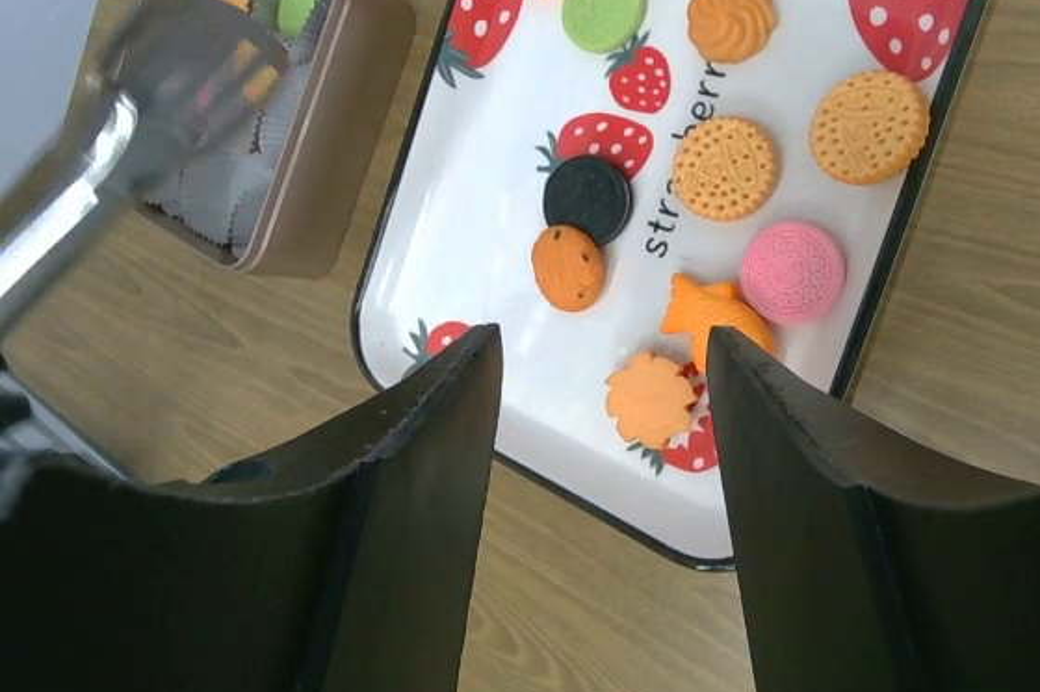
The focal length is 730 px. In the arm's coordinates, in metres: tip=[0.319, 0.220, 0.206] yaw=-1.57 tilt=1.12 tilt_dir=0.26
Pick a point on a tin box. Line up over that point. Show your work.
Tin box: pixel (355, 128)
Going straight down, the gripper lands at: (799, 363)
Offset right in the image ≈ -0.243 m
Offset up in the image ≈ 0.138 m
Image right, in the arm's axes = (cos(yaw), sin(yaw)) = (cos(-1.57), sin(-1.57)) = (0.001, -1.000)
Image up, in the arm's axes = (-sin(yaw), cos(yaw)) = (1.000, 0.001)
Move = offset right × image right + offset up × image up = -0.243 × (0.001, -1.000) + 0.138 × (1.000, 0.001) = (0.138, 0.243) m
Goal = tip + move = (0.319, 0.220) + (0.138, 0.243) = (0.457, 0.463) m
Distance to move = √(0.138² + 0.243²) = 0.279 m
Lined up before the move (within 0.02 m)? 0.279 ≥ 0.02, so no
